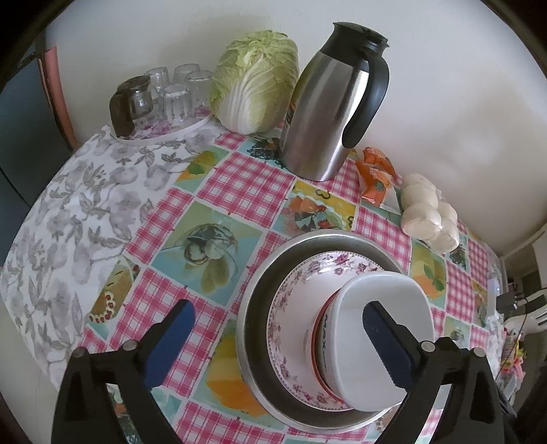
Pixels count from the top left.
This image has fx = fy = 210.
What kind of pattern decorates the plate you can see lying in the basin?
It has a pink floral pattern on a white background.

What depth does the camera see the steel thermos jug near column 328, row 113 at?
251 millimetres

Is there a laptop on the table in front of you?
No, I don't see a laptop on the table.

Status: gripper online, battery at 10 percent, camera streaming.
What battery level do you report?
My battery is at 10 percent.

How far off is the floral plate near column 290, row 307 from whoever took this picture?
216 millimetres

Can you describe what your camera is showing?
My two dark gripper fingers are above a metal basin holding a floral plate and a white bowl on a patterned tablecloth, with a steel thermos jug, a cabbage, glasses and a few other items behind it.

